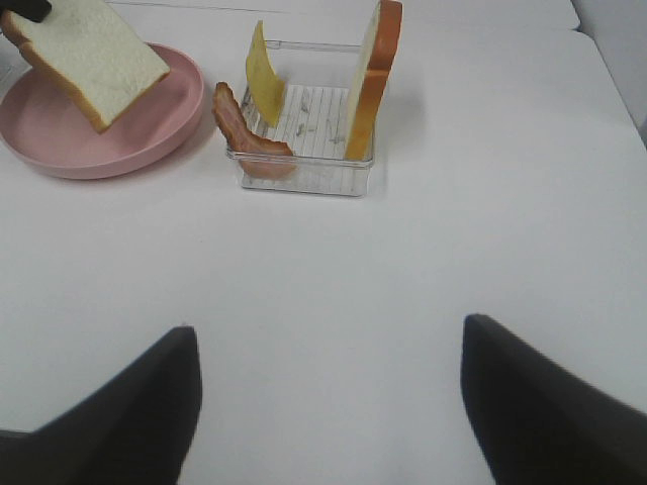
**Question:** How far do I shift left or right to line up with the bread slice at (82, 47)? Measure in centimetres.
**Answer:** 20.4 centimetres to the left.

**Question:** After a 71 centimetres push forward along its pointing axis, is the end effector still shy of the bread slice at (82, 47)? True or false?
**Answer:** False.

